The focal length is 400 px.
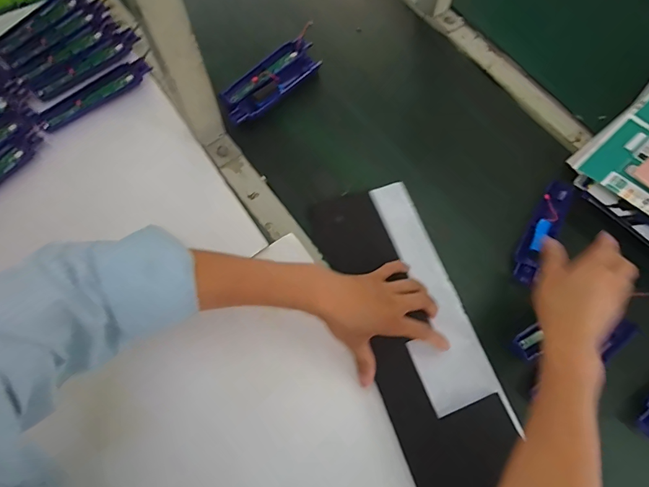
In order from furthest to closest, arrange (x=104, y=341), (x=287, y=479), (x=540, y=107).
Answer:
(x=540, y=107) > (x=287, y=479) > (x=104, y=341)

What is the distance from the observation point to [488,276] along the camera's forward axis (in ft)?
1.749

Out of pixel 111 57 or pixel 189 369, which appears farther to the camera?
pixel 111 57

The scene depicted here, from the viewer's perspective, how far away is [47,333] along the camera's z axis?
11.67 inches

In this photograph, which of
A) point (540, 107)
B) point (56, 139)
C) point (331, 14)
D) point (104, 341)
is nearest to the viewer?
point (104, 341)

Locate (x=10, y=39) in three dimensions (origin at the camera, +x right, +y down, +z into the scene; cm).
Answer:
(-45.6, -29.6, 60.2)

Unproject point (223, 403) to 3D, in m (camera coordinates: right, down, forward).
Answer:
(-0.125, 0.201, 0.508)

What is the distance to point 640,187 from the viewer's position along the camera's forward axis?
0.490 meters

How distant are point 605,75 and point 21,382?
44.91 inches

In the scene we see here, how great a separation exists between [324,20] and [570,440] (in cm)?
67.2

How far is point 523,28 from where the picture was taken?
0.892 meters

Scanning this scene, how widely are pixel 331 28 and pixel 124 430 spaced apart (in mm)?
655

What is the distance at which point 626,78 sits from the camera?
0.882m

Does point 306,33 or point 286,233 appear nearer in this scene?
point 286,233

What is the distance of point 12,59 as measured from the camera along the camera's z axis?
0.589 m

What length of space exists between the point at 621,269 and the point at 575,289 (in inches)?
2.75

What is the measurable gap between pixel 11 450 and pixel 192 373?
22.0 cm

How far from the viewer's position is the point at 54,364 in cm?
31.5

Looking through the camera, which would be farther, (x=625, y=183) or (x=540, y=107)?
(x=540, y=107)

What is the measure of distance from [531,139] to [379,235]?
29.3 centimetres

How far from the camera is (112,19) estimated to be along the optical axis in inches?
24.93

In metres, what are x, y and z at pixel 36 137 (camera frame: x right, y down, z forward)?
(-0.376, -0.138, 0.541)

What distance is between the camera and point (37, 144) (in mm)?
541
